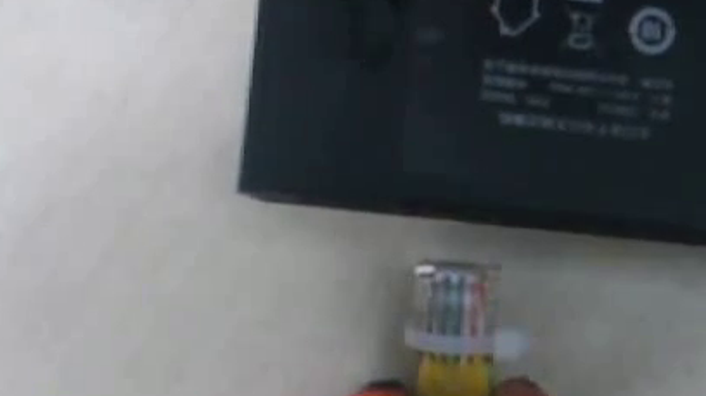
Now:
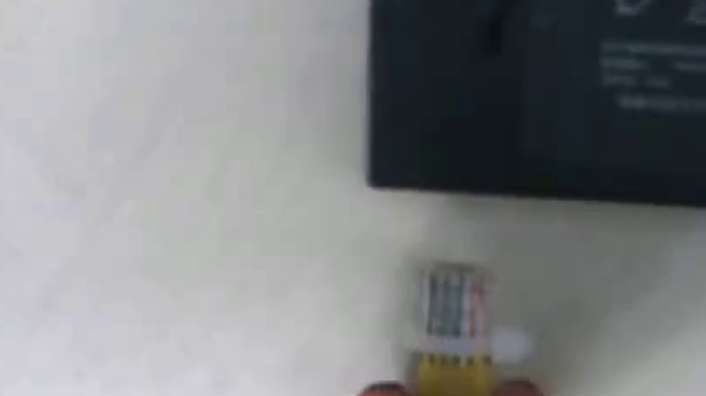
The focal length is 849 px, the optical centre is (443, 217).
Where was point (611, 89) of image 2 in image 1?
[491, 105]
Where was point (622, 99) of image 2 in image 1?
[501, 116]
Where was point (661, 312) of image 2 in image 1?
[550, 351]
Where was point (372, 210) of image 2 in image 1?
[261, 234]
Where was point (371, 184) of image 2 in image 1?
[245, 187]
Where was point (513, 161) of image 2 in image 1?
[394, 171]
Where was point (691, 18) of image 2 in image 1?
[569, 42]
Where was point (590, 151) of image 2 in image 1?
[472, 165]
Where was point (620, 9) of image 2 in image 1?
[502, 30]
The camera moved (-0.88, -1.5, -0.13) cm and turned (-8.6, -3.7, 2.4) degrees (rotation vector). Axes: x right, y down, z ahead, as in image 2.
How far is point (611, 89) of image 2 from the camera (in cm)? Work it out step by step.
In image 1: (491, 105)
Lens distortion: small
Corrected for the turn = (491, 105) rotated by (8.6, 3.7, -2.4) degrees = (541, -33)
Shift in y = -33 - 89 = -122 px
Pixels from centre = -33 - 217 = -250 px
Depth = (focal length × move down - pixels from centre × move ahead) / shift = (849 × (-1.5) - (-250) × (-0.13)) / (-122) = (-1273.5 - 32.5) / (-122) = -1306 / (-122) = 10.7 cm
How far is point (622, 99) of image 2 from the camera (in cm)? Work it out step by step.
In image 1: (501, 116)
Lens distortion: small
Corrected for the turn = (501, 116) rotated by (8.6, 3.7, -2.4) degrees = (552, -21)
Shift in y = -21 - 99 = -120 px
Pixels from centre = -21 - 217 = -238 px
Depth = (focal length × move down - pixels from centre × move ahead) / shift = (849 × (-1.5) - (-238) × (-0.13)) / (-120) = (-1273.5 - 30.94) / (-120) = -1304.44 / (-120) = 10.9 cm
